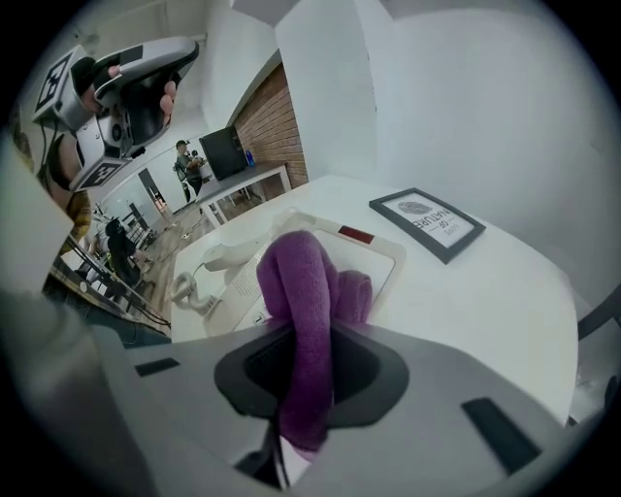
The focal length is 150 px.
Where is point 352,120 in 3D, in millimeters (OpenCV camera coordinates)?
(113, -367, 347)

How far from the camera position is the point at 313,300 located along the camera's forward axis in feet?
0.288

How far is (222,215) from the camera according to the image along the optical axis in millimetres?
2040

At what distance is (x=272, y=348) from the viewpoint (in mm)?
66

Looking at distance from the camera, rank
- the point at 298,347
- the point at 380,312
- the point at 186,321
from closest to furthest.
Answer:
1. the point at 298,347
2. the point at 380,312
3. the point at 186,321

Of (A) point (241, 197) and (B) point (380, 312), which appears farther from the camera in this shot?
(A) point (241, 197)

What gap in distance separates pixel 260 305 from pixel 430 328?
0.618 feet

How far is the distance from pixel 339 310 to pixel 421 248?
0.189m

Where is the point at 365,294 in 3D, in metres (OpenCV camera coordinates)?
(0.042, 0.040, 0.113)

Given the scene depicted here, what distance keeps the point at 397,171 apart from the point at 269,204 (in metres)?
0.383

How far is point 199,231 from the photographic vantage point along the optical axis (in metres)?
2.452

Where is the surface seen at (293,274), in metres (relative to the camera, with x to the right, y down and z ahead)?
(-0.013, 0.018, 0.093)

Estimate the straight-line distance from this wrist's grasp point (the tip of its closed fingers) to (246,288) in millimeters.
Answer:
92

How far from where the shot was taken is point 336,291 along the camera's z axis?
4.14 inches

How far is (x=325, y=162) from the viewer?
0.549 meters

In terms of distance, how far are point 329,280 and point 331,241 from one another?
61 millimetres

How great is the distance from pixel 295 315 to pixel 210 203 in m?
1.250

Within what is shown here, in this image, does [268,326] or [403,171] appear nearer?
[268,326]

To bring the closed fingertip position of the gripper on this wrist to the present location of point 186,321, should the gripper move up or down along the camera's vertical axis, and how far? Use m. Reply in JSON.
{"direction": "down", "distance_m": 0.072}

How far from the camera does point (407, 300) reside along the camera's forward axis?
0.155 meters

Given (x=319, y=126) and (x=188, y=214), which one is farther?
(x=188, y=214)

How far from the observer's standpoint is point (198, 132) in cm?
311.6

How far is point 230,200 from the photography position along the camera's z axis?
9.967 ft

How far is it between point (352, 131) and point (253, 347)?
523mm

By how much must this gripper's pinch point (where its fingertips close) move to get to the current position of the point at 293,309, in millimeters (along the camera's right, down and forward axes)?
(-6, -13, -17)

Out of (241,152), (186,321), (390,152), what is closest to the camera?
(186,321)

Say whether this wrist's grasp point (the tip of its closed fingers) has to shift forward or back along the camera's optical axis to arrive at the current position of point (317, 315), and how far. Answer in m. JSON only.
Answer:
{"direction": "back", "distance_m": 0.021}
